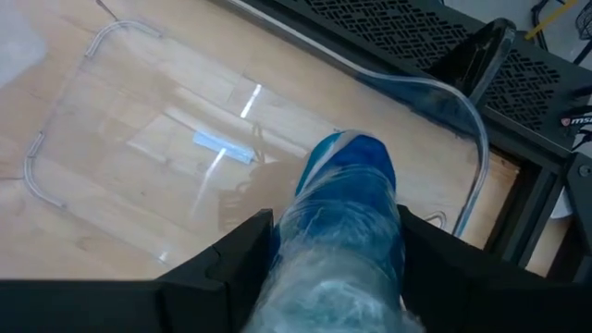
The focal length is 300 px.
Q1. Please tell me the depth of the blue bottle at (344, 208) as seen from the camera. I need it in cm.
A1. In camera coordinates, the blue bottle at (344, 208) has a depth of 8.2 cm.

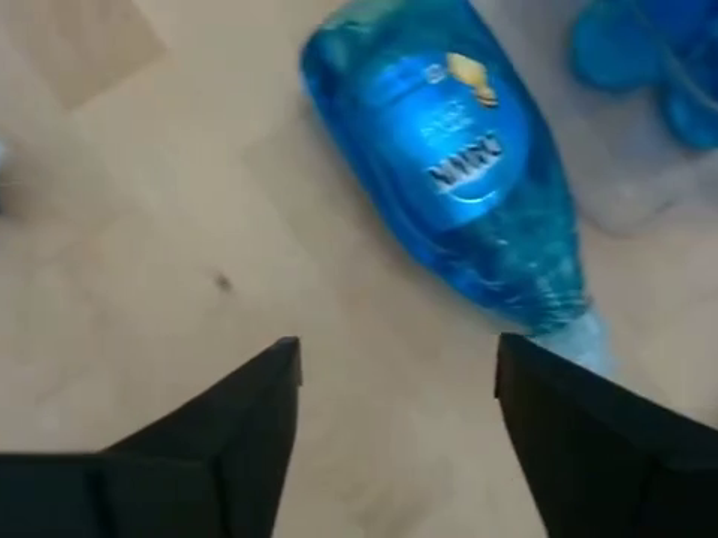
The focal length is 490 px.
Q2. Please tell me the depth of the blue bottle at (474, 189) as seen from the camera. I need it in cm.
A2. In camera coordinates, the blue bottle at (474, 189) has a depth of 17.4 cm.

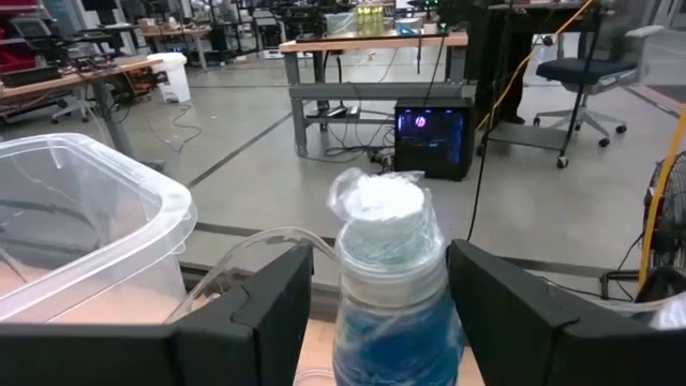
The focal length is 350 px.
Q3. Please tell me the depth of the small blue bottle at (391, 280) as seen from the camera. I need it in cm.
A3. In camera coordinates, the small blue bottle at (391, 280) has a depth of 9.7 cm.

